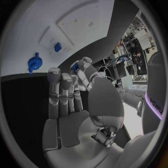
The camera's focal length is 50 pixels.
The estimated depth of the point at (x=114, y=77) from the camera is 990 millimeters.
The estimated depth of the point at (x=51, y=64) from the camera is 207 millimeters.
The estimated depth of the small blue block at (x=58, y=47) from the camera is 117 millimeters.
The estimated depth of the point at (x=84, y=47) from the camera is 216 millimeters.
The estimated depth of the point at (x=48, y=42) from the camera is 96 millimeters.
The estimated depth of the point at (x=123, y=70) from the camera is 844 millimeters.
